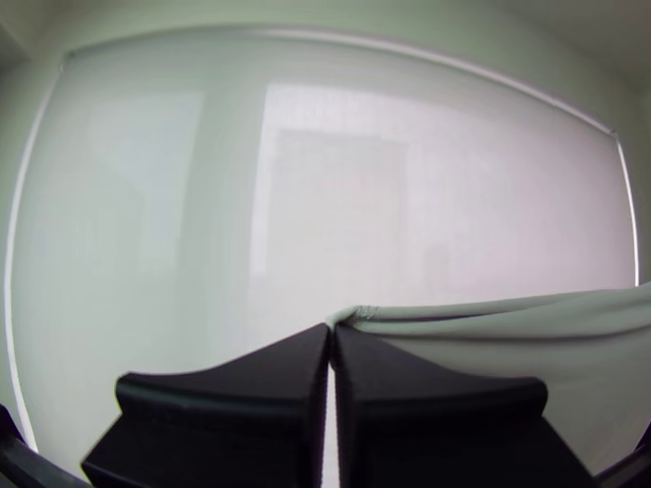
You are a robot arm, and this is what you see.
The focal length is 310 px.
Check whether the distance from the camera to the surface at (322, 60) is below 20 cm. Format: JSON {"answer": false}
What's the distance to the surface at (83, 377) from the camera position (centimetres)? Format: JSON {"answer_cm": 41.0}
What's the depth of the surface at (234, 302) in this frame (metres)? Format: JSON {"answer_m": 0.448}
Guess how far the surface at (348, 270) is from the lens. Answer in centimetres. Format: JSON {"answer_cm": 46.7}
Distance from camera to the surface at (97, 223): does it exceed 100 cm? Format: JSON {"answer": false}
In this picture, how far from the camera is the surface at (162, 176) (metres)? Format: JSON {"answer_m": 0.428}
